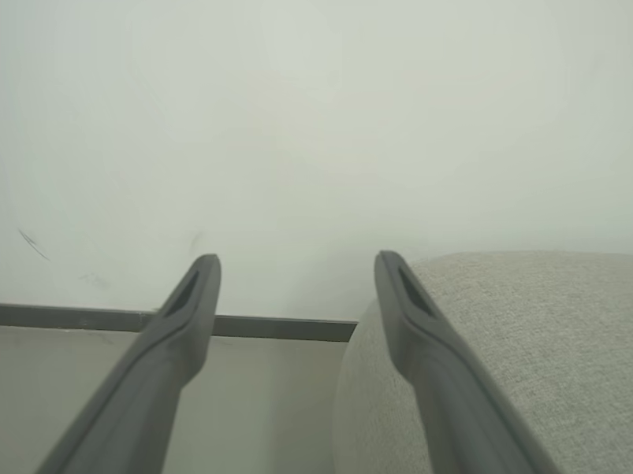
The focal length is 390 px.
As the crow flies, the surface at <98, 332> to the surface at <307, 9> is 62 centimetres.
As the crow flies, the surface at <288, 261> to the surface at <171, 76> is 31 centimetres.
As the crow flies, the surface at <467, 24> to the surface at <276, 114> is 25 centimetres.
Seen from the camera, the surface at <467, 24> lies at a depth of 50 centimetres.
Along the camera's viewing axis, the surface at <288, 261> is 65 centimetres out.
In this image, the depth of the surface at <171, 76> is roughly 51 centimetres.
